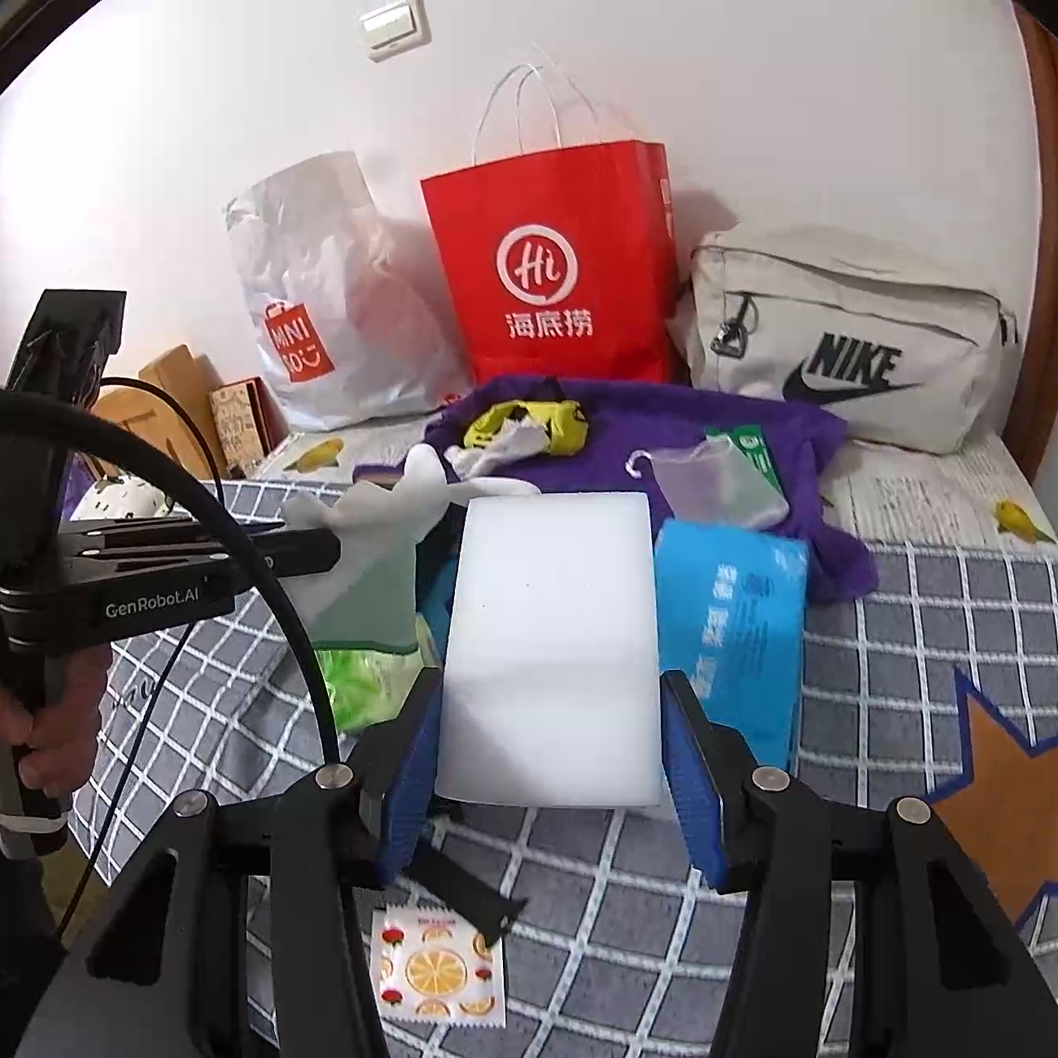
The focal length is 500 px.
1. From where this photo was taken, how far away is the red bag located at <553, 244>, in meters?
Approx. 0.412 meters
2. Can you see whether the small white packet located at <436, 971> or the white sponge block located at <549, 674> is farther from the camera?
The small white packet
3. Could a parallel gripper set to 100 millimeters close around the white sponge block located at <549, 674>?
Yes
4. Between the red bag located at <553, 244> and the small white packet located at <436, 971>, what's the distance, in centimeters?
Approx. 54.9 centimeters
